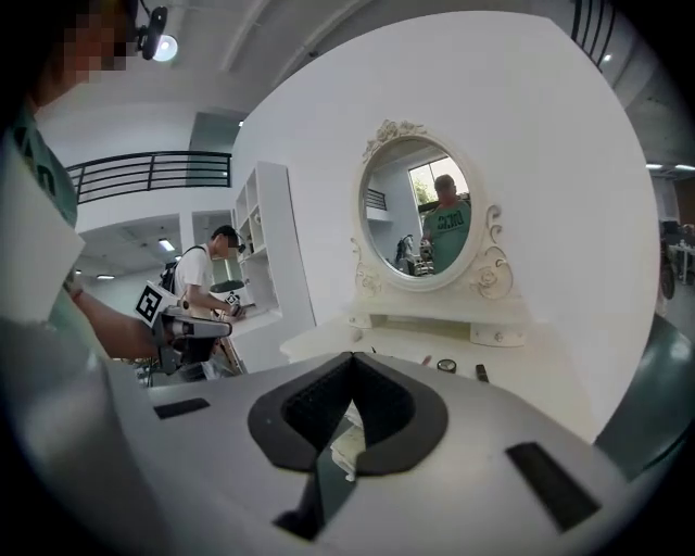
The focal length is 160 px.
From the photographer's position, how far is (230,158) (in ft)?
8.698

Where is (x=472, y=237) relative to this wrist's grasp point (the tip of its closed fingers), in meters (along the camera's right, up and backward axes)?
(0.412, 0.177, -0.356)

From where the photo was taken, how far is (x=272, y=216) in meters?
1.078

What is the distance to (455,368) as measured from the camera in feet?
1.115

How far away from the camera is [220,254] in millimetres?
1107

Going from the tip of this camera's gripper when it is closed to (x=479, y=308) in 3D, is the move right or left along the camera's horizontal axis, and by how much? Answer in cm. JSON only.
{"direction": "right", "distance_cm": 42.7}

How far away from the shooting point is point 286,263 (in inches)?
44.96

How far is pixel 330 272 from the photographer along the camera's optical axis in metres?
1.010

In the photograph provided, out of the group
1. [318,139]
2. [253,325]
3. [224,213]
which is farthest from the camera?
[224,213]

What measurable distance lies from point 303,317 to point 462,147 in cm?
133.3

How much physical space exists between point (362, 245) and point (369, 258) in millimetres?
73

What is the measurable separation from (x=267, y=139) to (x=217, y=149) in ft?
8.739

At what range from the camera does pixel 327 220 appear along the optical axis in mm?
938

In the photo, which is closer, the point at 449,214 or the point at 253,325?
the point at 449,214

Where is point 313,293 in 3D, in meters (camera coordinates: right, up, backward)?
(-0.277, -0.144, -1.213)

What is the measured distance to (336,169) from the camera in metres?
0.808

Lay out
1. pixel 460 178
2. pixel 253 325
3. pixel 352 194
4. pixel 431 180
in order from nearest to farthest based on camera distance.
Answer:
pixel 460 178 → pixel 431 180 → pixel 352 194 → pixel 253 325

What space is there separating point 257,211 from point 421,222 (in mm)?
1148

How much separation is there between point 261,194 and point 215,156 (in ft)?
10.886

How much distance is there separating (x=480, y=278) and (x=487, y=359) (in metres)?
0.264

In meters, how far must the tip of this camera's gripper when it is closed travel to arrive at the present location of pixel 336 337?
0.624

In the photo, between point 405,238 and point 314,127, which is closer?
point 405,238

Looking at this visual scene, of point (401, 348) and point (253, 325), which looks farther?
point (253, 325)

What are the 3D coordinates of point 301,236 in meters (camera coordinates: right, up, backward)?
(-0.362, 0.287, -1.175)

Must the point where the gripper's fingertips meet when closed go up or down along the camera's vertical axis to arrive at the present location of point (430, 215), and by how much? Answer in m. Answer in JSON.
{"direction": "up", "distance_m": 0.277}

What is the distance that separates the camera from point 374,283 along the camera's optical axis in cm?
77.3

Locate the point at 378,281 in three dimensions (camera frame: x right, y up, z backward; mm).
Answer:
(132, -33, -755)
